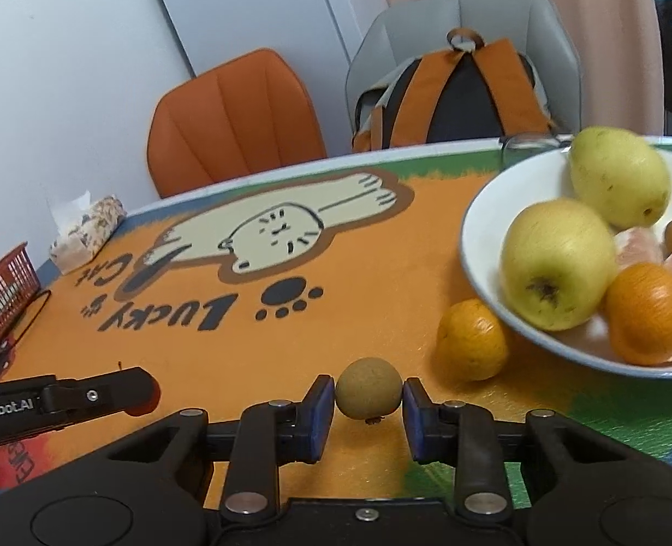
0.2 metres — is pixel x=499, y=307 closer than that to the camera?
Yes.

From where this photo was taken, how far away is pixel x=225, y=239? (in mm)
Around 422 millimetres.

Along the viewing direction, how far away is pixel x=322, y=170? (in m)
Around 0.475 metres.

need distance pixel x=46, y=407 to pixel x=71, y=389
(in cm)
Around 1.5 centimetres.

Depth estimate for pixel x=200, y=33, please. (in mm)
Around 1004 millimetres.

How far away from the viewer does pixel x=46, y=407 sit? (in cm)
Around 11.7 centimetres.

